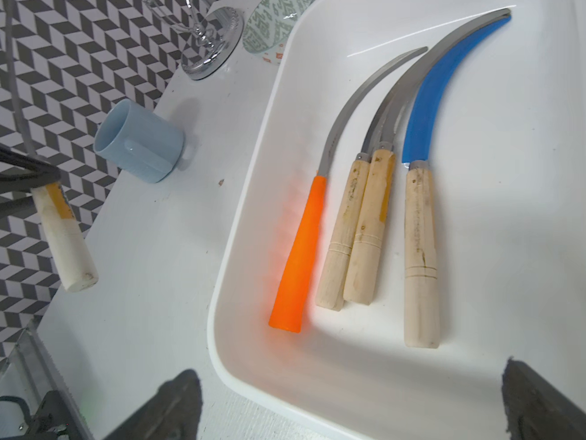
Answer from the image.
Suppose the blue-bladed sickle at (422, 322) and the grey-bladed sickle at (398, 62) were aligned directly in front of the lens, one behind the other. Which would hide the other, the blue-bladed sickle at (422, 322) or the grey-bladed sickle at (398, 62)? Answer: The blue-bladed sickle.
Passing an item from the spot of the orange-handled sickle at (291, 297) to the spot of the grey-bladed sickle at (398, 62), which image direction does it move: right or left? Answer: Right.
Seen from the camera, does reaching the grey-bladed sickle at (398, 62) from its right put the hand between the orange-handled sickle at (291, 297) and the grey-bladed sickle at (398, 62)? Answer: No.
If a tool sits on the right side of the blue-bladed sickle at (422, 322) in the camera's view and pushes it sideways, will the blue-bladed sickle at (422, 322) move away from the gripper? Answer: No.
